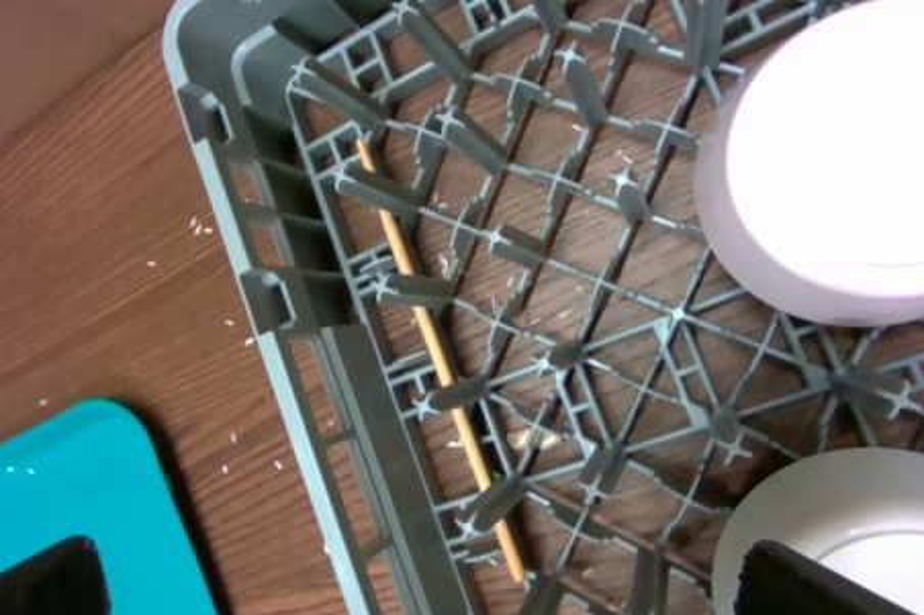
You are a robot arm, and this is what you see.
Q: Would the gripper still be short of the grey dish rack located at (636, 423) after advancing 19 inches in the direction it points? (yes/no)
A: No.
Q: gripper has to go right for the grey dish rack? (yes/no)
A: Yes.
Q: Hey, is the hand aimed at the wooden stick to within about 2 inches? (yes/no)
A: Yes.
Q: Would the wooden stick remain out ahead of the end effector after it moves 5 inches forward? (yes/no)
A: Yes.
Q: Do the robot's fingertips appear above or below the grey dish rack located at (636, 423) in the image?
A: Below.
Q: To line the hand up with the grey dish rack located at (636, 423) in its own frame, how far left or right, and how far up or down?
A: 4.1 inches right / 4.0 inches down.
